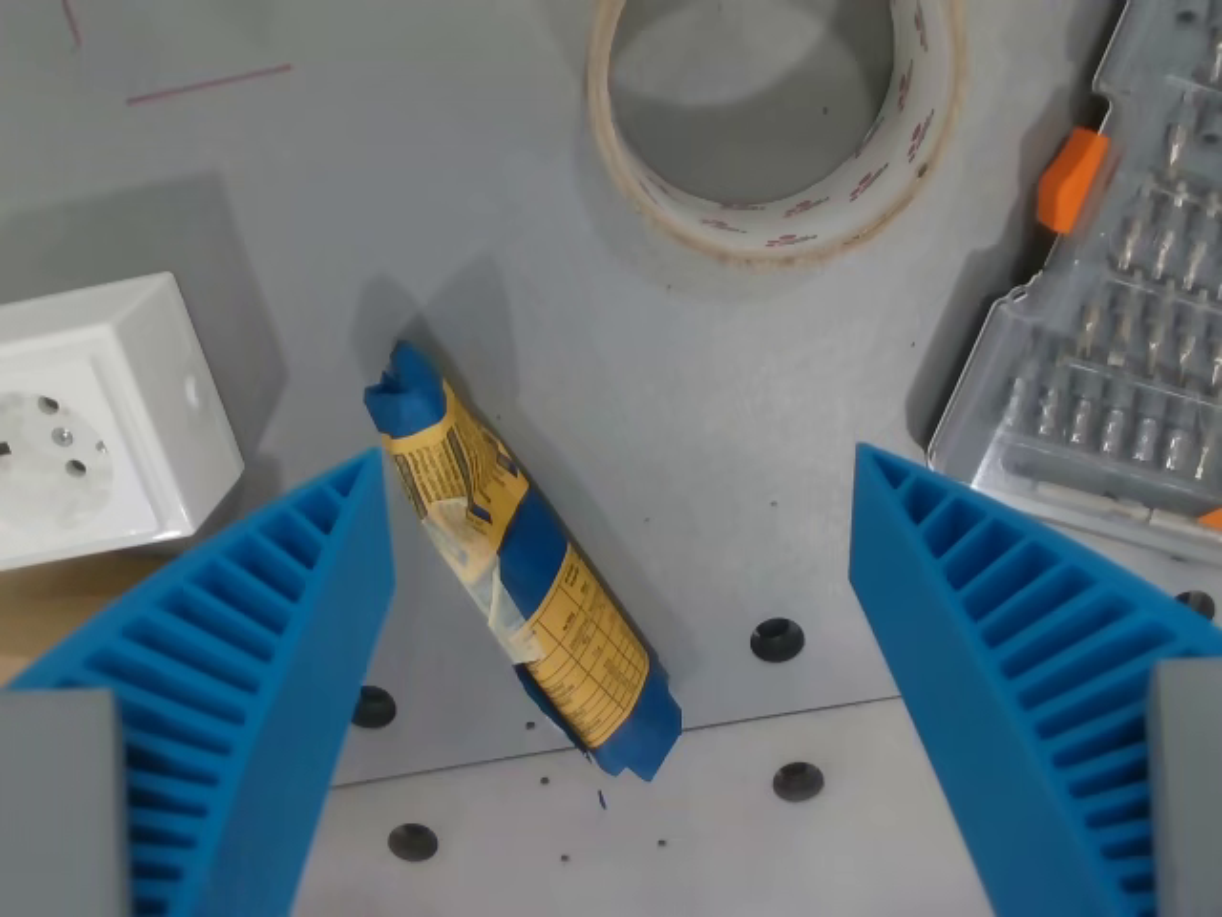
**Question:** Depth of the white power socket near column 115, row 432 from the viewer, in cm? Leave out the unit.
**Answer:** 29.4

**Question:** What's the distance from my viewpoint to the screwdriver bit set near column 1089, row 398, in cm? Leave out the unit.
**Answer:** 32.8

